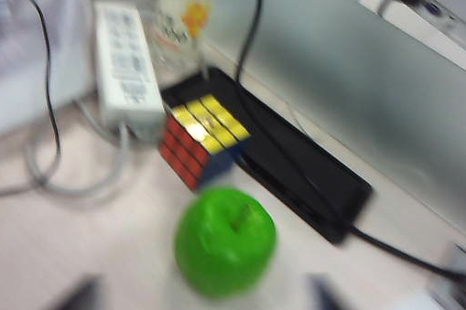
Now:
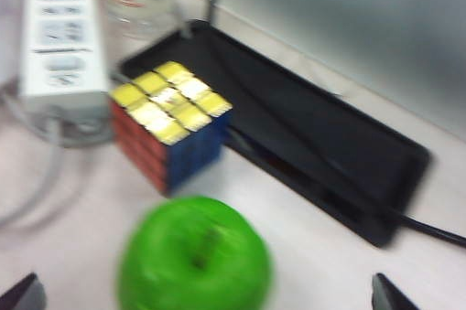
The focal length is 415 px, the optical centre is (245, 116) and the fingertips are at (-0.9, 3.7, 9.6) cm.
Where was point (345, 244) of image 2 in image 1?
[312, 239]
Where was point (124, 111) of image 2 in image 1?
[182, 126]
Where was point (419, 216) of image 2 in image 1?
[361, 228]
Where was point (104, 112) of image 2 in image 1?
[155, 127]
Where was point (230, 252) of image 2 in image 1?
[254, 222]
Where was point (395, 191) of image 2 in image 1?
[347, 209]
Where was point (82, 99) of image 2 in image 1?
[146, 115]
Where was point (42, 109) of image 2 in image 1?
[118, 118]
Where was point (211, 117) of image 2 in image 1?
[238, 140]
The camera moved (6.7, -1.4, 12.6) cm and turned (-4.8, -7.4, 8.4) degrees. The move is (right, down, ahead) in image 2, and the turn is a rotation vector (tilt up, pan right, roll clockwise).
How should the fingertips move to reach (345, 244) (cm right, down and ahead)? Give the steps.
Same point in image 1: (312, 239)
Lens distortion: small
Without the rotation = (312, 239) rotated by (4.8, 7.4, -8.4) degrees = (382, 190)
Disparity in y = 190 - 244 = -54 px
Pixels from centre = 190 - 116 = 74 px
Depth = (focal length * move down - pixels from centre * move ahead) / disparity = (415 * (-1.4) - 74 * 12.6) / (-54) = (-581 - 932.4) / (-54) = -1513.4 / (-54) = 28.0 cm
Right of the camera = (x - centre x) * depth / focal length = (345 - 245) * 28.0 / 415 = 6.7 cm
Down from the camera = (y - centre y) * depth / focal length = (244 - 116) * 28.0 / 415 = 8.6 cm
From the fingertips = (right, down, depth) - fingertips = (6.7, 8.6, 28.0) - (-0.9, 3.7, 9.6) = (7.6, 4.9, 18.4) cm
Would closing now pinch that exact spot? no
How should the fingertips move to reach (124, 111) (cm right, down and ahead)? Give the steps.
Same point in image 1: (182, 126)
Lens distortion: small
Without the rotation = (182, 126) rotated by (4.8, 7.4, -8.4) degrees = (235, 96)
Disparity in x = 235 - 124 = 111 px
Pixels from centre = 235 - 245 = -10 px
Depth = (focal length * move right - pixels from centre * move ahead) / disparity = (415 * 6.7 - (-10) * 12.6) / 111 = (2780.5 - (-126)) / 111 = 2906.5 / 111 = 26.2 cm
Right of the camera = (x - centre x) * depth / focal length = (124 - 245) * 26.2 / 415 = -7.6 cm
Down from the camera = (y - centre y) * depth / focal length = (111 - 116) * 26.2 / 415 = -0.3 cm
From the fingertips = (right, down, depth) - fingertips = (-7.6, -0.3, 26.2) - (-0.9, 3.7, 9.6) = (-6.7, -4.0, 16.6) cm
Would closing now pinch that exact spot? no
